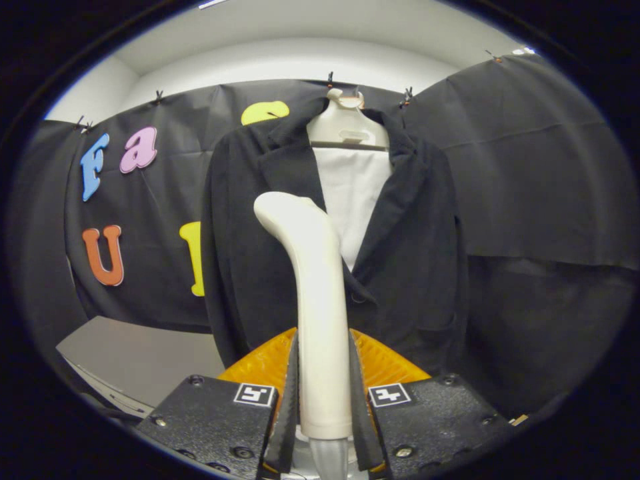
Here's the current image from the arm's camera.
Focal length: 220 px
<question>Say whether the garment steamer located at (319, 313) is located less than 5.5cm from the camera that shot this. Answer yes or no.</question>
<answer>No.</answer>
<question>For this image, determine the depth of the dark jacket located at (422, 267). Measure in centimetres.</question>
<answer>27.9</answer>
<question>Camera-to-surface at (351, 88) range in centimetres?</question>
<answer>71.5</answer>
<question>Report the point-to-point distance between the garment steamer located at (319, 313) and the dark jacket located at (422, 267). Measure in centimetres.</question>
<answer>22.0</answer>
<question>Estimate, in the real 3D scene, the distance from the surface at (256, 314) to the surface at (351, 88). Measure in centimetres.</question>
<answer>102.7</answer>
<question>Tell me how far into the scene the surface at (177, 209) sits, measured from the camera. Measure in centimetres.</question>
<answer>61.3</answer>
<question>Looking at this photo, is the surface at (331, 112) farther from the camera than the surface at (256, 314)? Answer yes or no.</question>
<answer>Yes.</answer>
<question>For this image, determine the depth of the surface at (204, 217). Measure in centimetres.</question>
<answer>26.1</answer>
